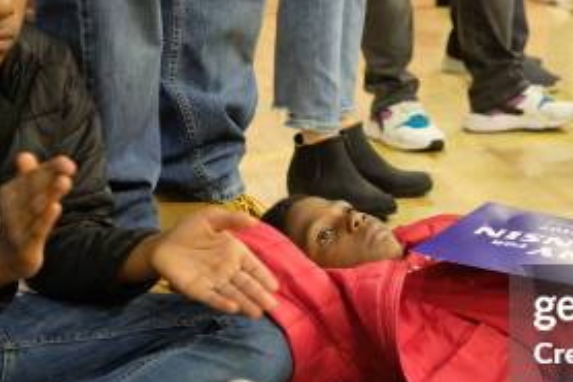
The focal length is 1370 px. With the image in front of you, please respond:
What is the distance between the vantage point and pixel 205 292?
1.45 m

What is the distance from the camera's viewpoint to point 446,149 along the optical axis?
9.77 feet

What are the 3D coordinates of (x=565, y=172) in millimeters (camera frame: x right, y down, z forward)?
(574, -38, 2779)

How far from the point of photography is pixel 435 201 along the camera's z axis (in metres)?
2.56

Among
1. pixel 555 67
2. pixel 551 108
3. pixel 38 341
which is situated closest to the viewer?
pixel 38 341

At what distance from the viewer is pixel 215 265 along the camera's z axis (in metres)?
1.46

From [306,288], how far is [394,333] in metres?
0.14

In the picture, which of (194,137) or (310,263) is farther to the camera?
(194,137)

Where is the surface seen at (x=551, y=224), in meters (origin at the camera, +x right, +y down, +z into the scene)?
(0.34, 0.04, 1.76)

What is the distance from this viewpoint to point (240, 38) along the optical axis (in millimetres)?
2363

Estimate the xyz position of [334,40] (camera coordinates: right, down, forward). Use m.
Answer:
(0.08, -0.26, 2.38)

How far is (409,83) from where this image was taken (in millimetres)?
3069

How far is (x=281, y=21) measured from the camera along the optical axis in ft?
7.82

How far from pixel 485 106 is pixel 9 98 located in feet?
5.65

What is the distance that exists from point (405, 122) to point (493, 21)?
1.12 feet

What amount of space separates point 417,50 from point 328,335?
2.60 metres

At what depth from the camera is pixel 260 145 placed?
2990mm

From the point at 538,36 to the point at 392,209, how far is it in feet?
7.14

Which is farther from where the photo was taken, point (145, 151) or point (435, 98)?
point (435, 98)

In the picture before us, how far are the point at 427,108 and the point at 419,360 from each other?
1.85m

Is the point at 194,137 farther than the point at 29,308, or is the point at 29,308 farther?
the point at 194,137

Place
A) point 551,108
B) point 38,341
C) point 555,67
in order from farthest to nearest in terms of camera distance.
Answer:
point 555,67 → point 551,108 → point 38,341

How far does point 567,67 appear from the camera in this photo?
3.92 meters
